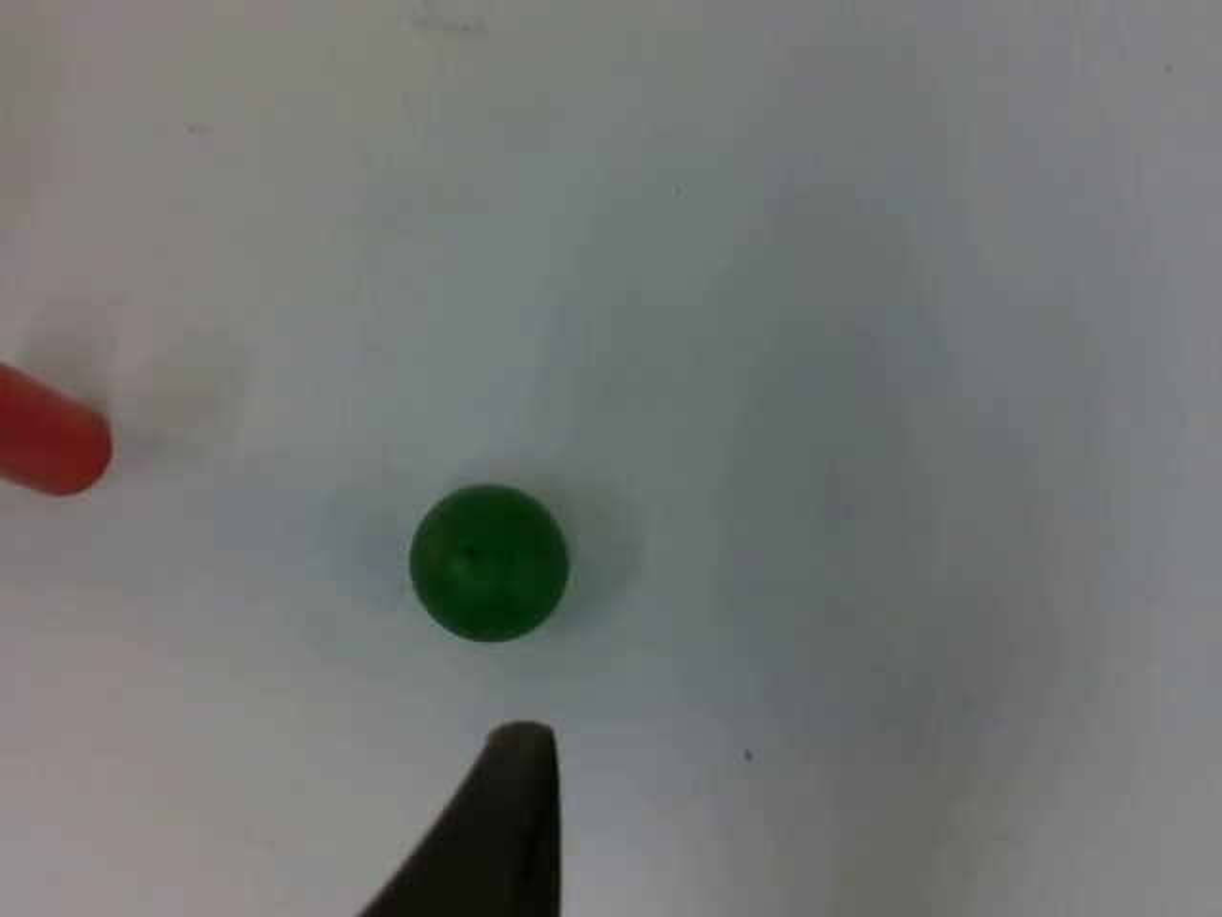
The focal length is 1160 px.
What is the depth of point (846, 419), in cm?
36.0
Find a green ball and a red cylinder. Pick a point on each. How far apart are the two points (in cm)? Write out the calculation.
Green ball: pixel (491, 558), depth ≈ 31.5 cm
Red cylinder: pixel (48, 440), depth ≈ 32.7 cm
Offset across the image ≈ 12.8 cm
Depth offset = 32.7 - 31.5 = 1.2 cm
Distance = √(offset across the image² + depth offset²) = √(12.8² + 1.2²) = 12.9 cm
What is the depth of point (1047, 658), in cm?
34.1
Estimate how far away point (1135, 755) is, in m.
0.334
